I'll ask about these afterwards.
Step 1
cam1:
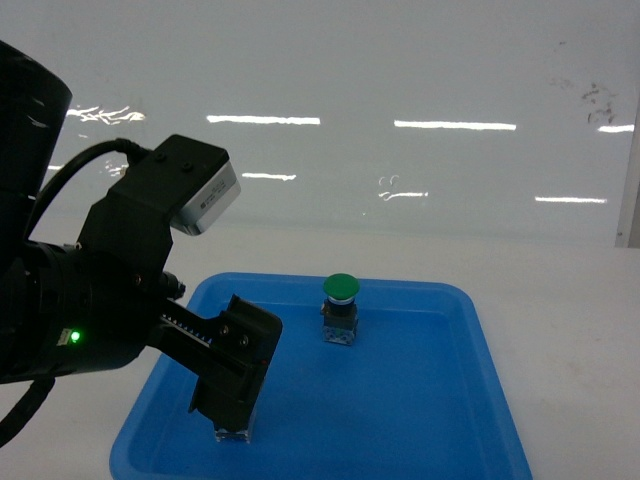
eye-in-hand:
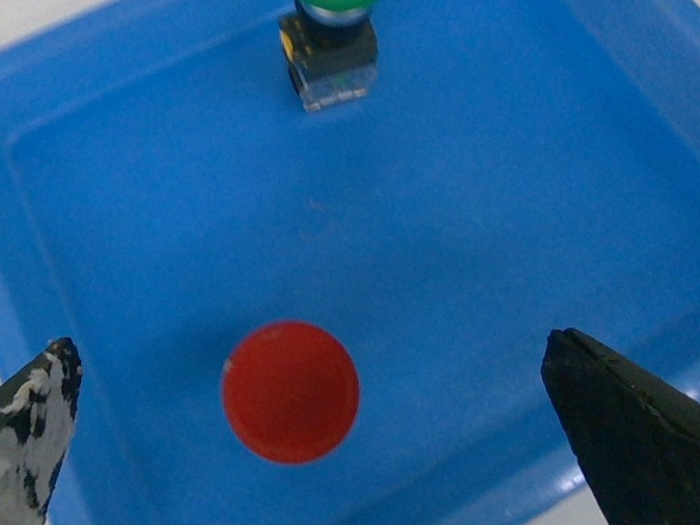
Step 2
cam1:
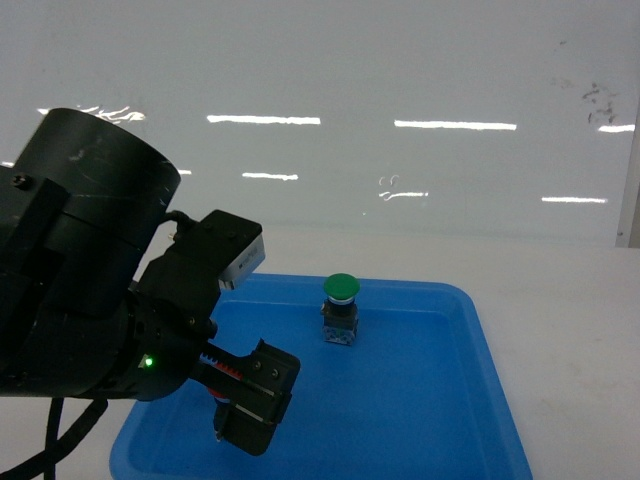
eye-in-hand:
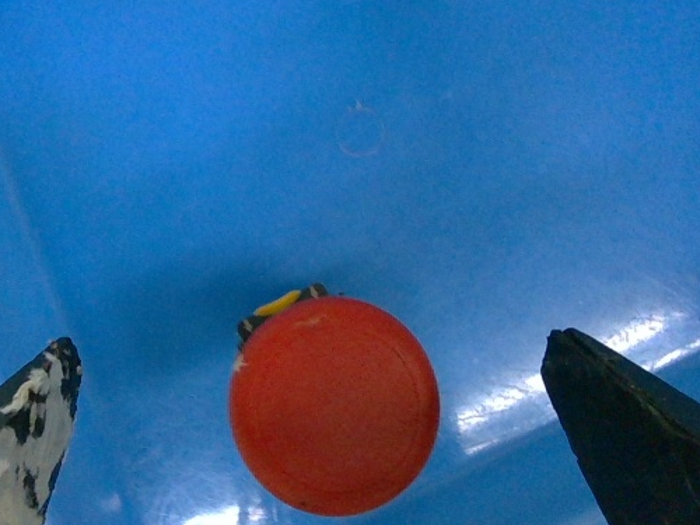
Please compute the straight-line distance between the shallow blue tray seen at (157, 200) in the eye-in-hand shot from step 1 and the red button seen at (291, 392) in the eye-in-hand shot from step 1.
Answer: 0.130 meters
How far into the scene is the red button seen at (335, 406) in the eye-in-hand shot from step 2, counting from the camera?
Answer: 0.100 meters
